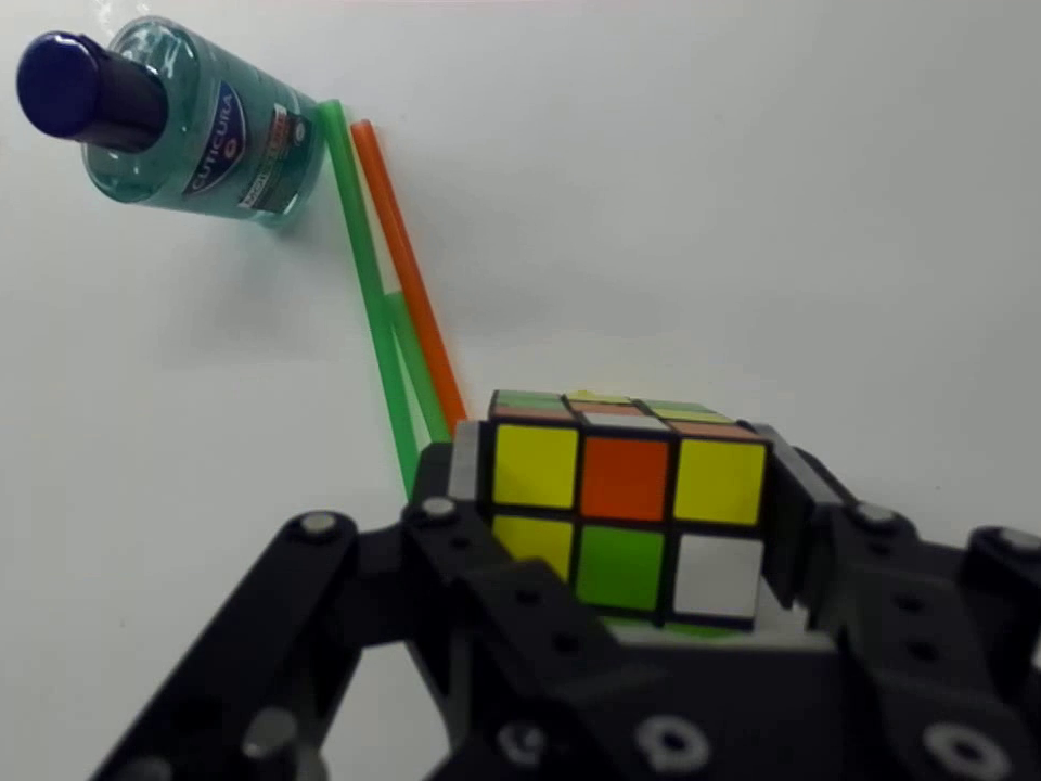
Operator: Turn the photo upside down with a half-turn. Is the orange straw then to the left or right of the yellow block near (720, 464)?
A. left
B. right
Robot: B
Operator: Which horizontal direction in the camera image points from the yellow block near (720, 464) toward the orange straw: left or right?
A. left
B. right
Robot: A
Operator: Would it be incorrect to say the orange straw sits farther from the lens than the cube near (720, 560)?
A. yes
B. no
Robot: B
